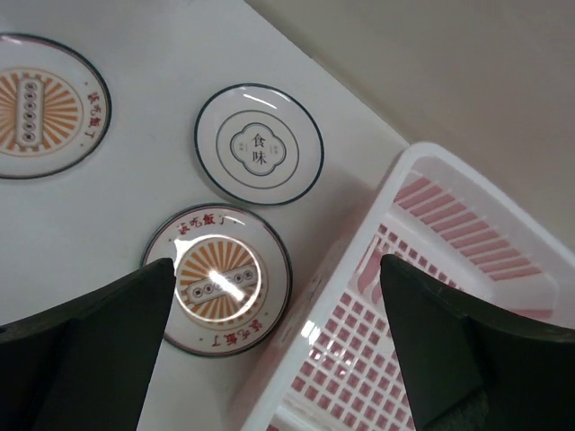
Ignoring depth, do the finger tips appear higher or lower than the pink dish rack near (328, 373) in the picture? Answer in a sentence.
The finger tips are higher in the picture.
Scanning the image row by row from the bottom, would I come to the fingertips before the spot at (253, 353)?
No.
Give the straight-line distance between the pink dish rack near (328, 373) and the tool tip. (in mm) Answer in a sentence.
From the fingertips, the distance to the pink dish rack near (328, 373) comes to 328 millimeters.
